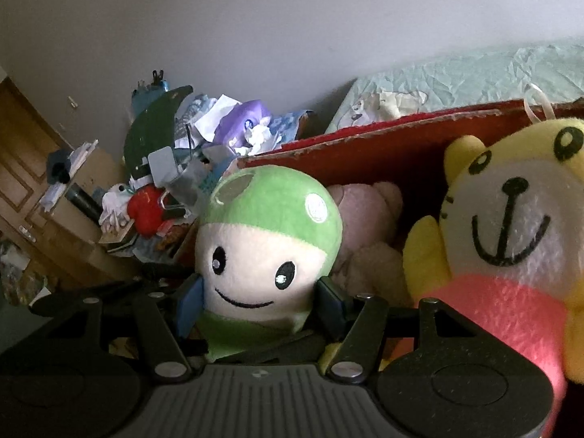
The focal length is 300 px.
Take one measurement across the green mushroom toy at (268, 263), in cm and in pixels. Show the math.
Physical span ≈ 8.4 cm
Edge pixels: (265, 166), (272, 341)
Span in pixels = √((272 - 265)² + (341 - 166)²) = 175 px
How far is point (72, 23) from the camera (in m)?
0.861
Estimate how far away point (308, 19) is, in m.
0.511
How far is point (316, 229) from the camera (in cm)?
13.0
